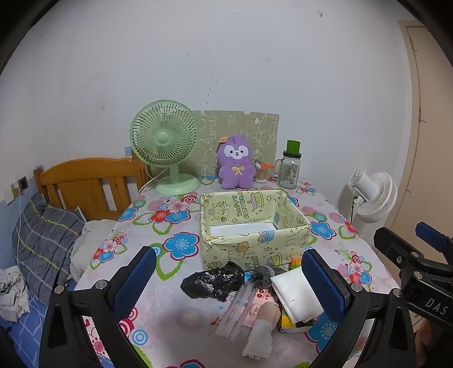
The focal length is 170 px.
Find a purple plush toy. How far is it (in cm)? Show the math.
Position in the image: (234, 162)
Endpoints: (219, 165), (253, 160)
Span in pixels = √((253 - 219)² + (165 - 160)²) = 34 px
Physical span ≈ 13.1 cm
Depth = focal length · physical span / span in pixels = 170 · 13.1 / 34 = 65.5 cm
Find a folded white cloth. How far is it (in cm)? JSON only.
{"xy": [294, 294], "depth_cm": 21.4}
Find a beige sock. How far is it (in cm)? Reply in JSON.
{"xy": [263, 328], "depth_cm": 19.2}
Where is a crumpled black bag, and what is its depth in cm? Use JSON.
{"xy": [212, 283], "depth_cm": 25.0}
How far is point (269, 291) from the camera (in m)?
0.266
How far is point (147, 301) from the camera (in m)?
0.240
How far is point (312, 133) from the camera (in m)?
0.705
